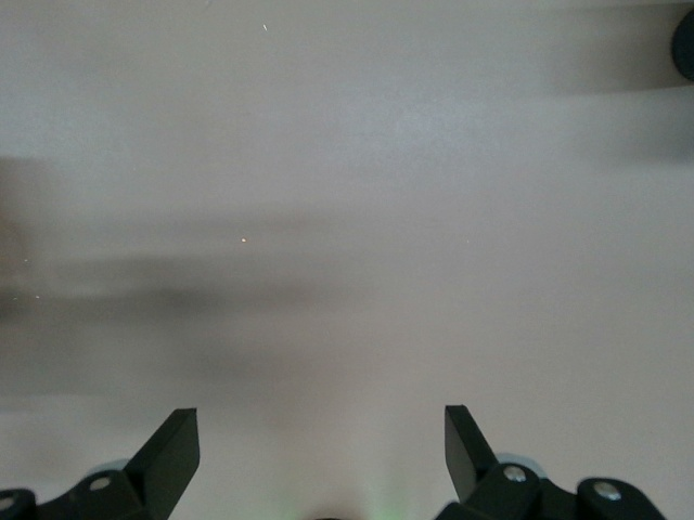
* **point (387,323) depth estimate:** 24.1 inches.
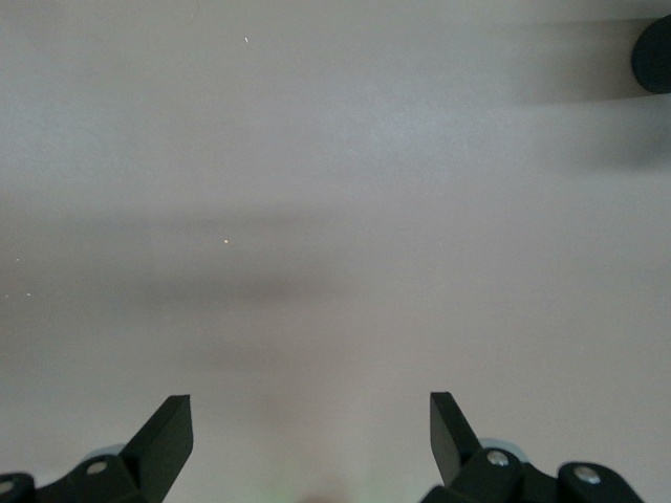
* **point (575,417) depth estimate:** 25.7 inches.
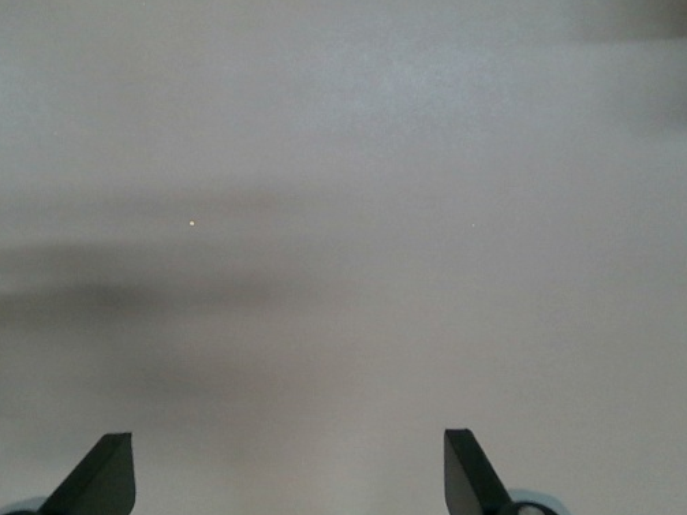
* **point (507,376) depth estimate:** 25.1 inches.
